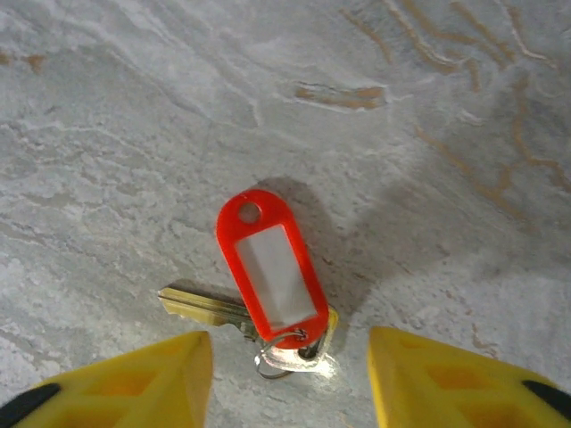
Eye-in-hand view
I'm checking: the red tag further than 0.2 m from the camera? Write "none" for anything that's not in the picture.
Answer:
No.
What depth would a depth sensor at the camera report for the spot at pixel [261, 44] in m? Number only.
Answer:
0.09
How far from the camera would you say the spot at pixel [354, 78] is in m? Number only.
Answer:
0.09
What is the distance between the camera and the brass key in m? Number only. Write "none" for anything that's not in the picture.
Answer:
0.10
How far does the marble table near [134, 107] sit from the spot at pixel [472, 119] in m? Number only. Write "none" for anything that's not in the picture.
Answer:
0.09
